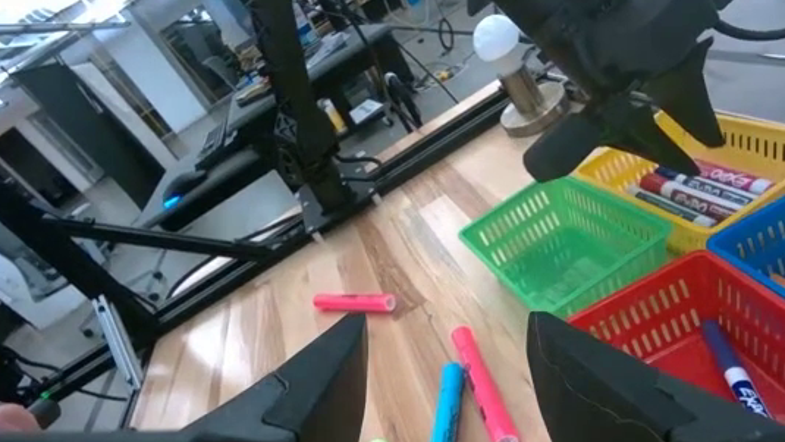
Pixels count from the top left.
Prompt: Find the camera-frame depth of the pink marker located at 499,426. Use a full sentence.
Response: The z-distance from the camera to the pink marker located at 499,426 is 0.320m.

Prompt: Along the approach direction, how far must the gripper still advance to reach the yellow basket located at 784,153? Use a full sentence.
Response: Measured along the approach axis, the fingertips are short of the yellow basket by 0.256m.

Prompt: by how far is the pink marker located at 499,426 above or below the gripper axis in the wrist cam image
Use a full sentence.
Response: In end-effector coordinates, the vertical delta from the gripper's pointing axis to the pink marker located at 499,426 is 0.170m down.

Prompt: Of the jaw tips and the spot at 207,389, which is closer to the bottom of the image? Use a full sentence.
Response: The spot at 207,389 is nearer the bottom of the image than the jaw tips.

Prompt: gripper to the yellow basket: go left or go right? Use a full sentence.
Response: With respect to the fingers, the yellow basket is located on the right.

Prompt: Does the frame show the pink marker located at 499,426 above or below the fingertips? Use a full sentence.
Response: The pink marker located at 499,426 appears below the fingertips in the frame.

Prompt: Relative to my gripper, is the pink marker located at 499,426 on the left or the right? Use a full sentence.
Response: To line up with the pink marker located at 499,426, the gripper must shift right.

